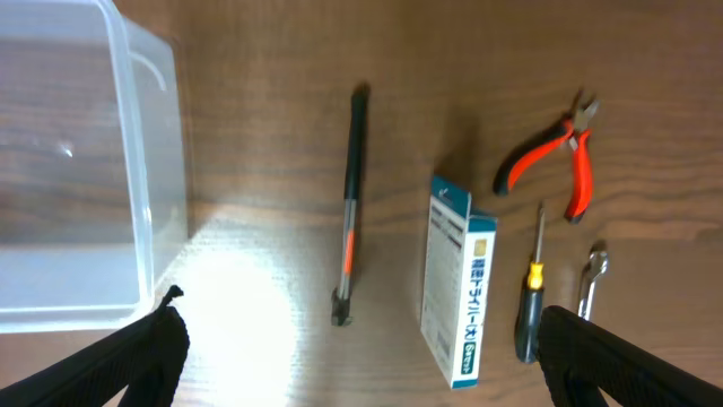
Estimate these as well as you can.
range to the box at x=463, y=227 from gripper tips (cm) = 17
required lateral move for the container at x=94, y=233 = left
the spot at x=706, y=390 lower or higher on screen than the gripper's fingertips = lower
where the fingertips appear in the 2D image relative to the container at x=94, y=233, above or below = below
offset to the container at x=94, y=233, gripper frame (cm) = 22 to the left, 8 down, 19 forward
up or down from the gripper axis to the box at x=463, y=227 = down
